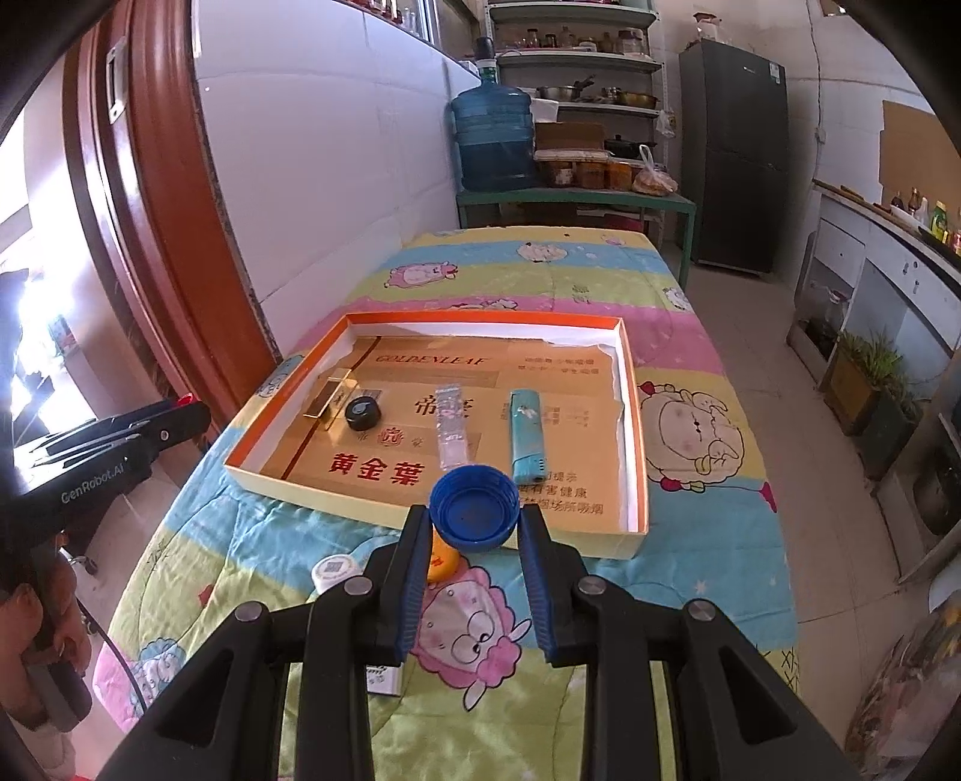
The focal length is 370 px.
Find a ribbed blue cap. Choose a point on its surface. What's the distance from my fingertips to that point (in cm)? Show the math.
Where the fingertips would meet: at (480, 521), depth ≈ 12.9 cm
Ribbed blue cap: at (475, 511), depth ≈ 12.7 cm
Forward = object depth - fingertip depth = 12.7 - 12.9 = -0.2 cm
Right of the fingertips ≈ -0.2 cm
Down from the fingertips ≈ -0.4 cm
Straight-line distance = sqrt(forward^2 + right^2 + down^2) = sqrt((-0.2)^2 + (-0.2)^2 + (-0.4)^2) = 0.5 cm
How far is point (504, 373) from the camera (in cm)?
32.8
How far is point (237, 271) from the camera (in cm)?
32.4
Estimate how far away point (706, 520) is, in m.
0.205
